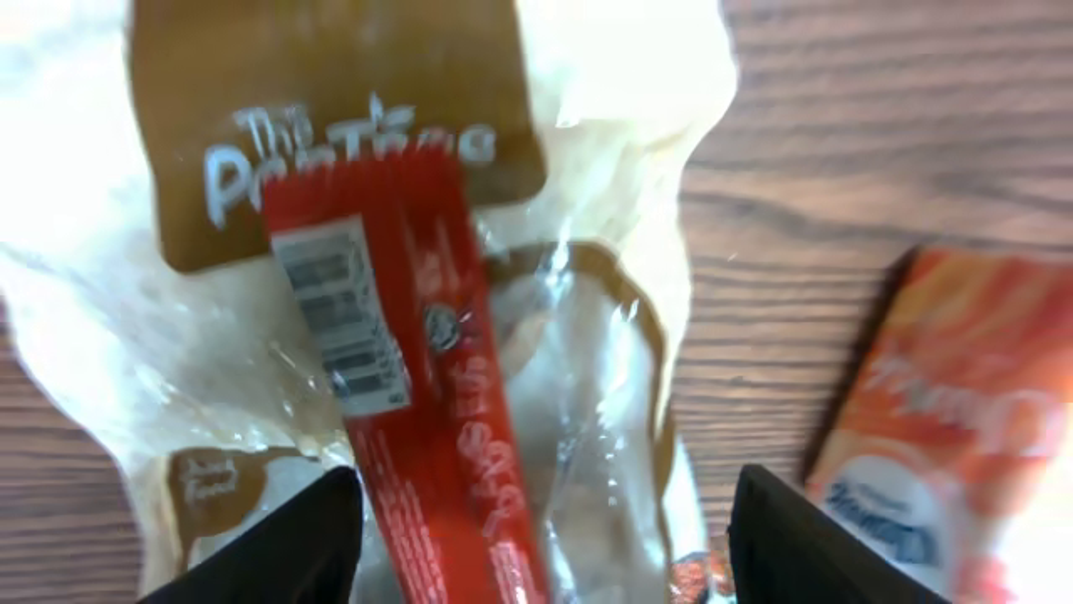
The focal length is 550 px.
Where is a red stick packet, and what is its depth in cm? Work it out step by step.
Pixel: (366, 218)
Opposite edges: (343, 406), (499, 367)
Span in the image = √((499 − 343)² + (406 − 367)²) = 161 px
Physical span ≈ 2.6 cm
Depth = focal length × physical span / span in the image = 550 × 2.6 / 161 = 8.9 cm
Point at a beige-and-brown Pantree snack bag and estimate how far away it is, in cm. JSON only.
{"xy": [180, 99], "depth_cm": 10.3}
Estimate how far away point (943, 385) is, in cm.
11.6
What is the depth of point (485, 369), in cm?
9.1
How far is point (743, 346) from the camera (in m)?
0.139
